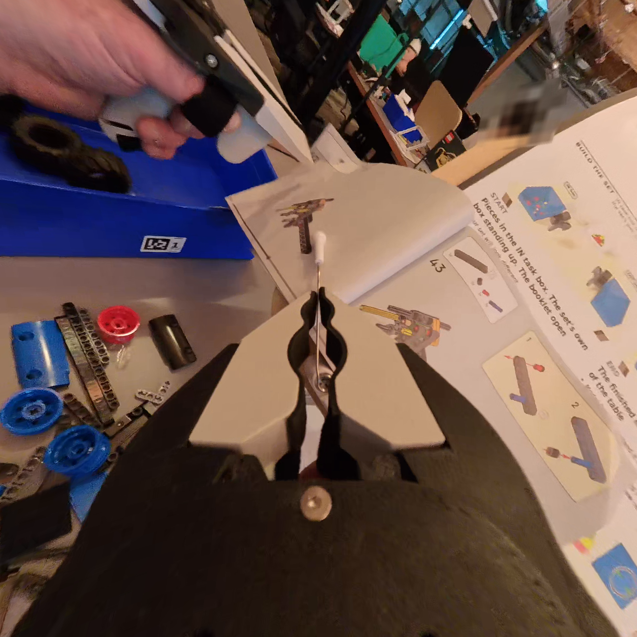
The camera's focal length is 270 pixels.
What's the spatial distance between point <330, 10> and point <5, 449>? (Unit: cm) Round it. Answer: Measured in 3D, the distance from point <330, 10> to point <5, 449> is 328 centimetres.
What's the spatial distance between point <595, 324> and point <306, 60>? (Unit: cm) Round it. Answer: Measured in 3D, the distance from point <595, 324> to point <306, 60> is 264 centimetres.
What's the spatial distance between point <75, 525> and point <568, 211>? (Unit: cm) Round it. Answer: Measured in 3D, the distance from point <75, 525> to point <568, 211> is 40 centimetres.
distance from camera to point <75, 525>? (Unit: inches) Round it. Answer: Point <75, 525> appears at a camera distance of 7 inches.
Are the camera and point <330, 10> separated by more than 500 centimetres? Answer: No
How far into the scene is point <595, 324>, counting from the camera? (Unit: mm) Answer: Point <595, 324> lies at roughly 173 millimetres from the camera.
